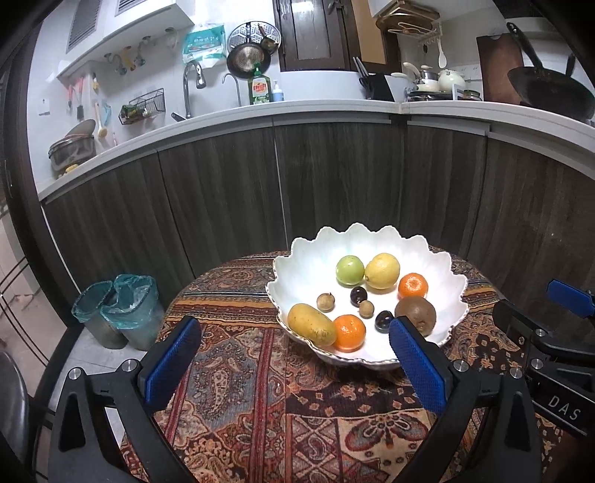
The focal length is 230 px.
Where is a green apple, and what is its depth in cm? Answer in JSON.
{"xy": [349, 270], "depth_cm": 35.2}
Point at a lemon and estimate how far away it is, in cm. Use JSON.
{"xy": [382, 271], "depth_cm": 32.7}
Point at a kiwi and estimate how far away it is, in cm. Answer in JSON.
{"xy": [415, 313], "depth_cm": 24.1}
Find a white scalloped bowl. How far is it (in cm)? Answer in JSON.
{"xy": [375, 237], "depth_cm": 40.7}
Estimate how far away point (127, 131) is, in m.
0.986
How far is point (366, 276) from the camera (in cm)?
33.9
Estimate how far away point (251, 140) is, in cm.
65.1
